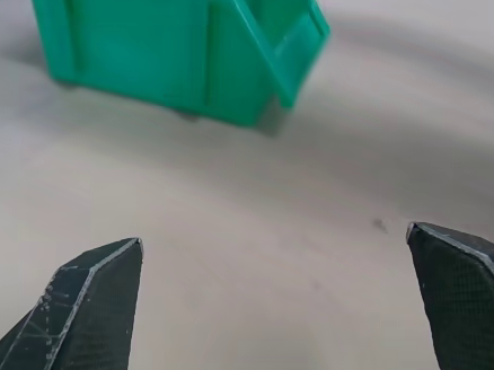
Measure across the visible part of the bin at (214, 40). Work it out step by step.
Physical size ≈ 18.9 cm
Edge pixels: (41, 40), (327, 40)
Size in the image = 327 - 41 = 286 px
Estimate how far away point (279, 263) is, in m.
0.19
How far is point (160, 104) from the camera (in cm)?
28.3
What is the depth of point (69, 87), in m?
0.30
